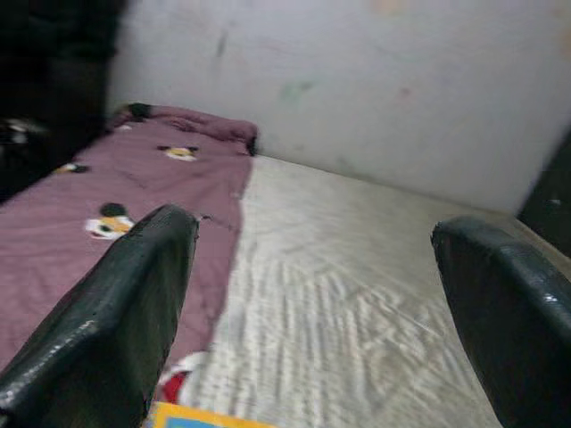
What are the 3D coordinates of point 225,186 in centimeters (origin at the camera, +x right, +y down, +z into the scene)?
(-17.8, -6.7, 104.6)

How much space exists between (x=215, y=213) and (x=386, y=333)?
1.571 feet

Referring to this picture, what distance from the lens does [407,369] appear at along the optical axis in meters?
0.634

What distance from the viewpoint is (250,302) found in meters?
0.684

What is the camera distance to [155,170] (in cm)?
102.4

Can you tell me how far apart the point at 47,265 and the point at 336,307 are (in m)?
0.531

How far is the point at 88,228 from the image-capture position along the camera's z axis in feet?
2.375

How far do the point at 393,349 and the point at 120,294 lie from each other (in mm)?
695

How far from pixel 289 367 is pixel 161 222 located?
0.553 m

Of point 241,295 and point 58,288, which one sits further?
point 241,295

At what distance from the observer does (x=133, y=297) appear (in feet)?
0.201

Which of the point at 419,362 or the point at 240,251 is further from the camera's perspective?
the point at 240,251

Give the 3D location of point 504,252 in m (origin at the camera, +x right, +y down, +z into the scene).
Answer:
(0.044, 0.009, 0.074)

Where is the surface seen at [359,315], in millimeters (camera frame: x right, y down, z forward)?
(148, 214, 736)

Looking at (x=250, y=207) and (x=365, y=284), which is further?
(x=250, y=207)

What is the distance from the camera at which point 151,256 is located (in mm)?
69

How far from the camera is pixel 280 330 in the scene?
0.640 m

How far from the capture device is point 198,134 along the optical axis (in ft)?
4.444

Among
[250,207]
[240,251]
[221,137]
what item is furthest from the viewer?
[221,137]

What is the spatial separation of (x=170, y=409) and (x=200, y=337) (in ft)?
0.367

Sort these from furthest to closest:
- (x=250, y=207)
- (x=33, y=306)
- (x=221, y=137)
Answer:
(x=221, y=137)
(x=250, y=207)
(x=33, y=306)

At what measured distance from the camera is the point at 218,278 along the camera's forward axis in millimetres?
686

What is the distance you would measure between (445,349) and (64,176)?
943 mm
